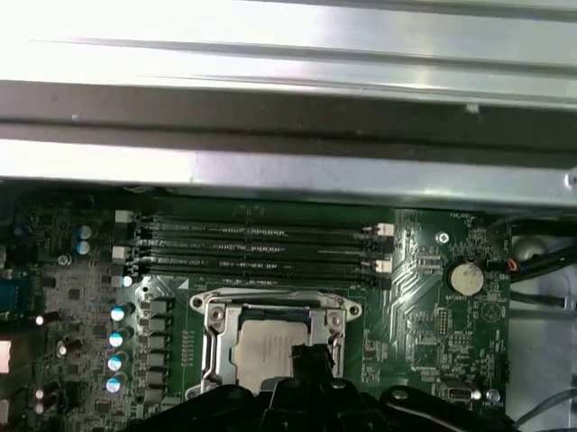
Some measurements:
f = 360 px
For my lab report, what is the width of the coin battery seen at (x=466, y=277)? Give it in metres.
0.023m
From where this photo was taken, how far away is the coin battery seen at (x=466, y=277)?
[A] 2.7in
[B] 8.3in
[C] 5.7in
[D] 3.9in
[B] 8.3in
